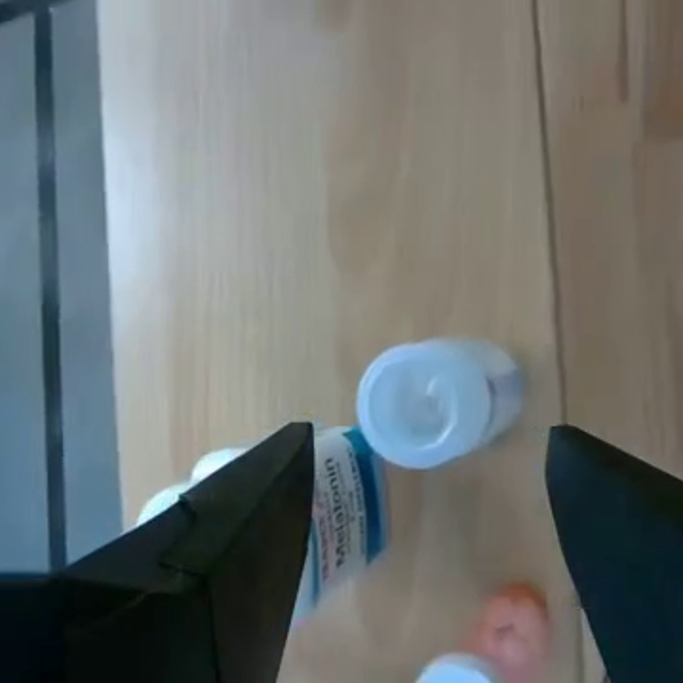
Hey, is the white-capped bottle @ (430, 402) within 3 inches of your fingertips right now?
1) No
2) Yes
2
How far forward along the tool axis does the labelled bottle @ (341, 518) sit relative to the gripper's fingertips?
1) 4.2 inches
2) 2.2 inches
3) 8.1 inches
2
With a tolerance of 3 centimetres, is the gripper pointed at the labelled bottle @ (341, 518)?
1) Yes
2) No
2
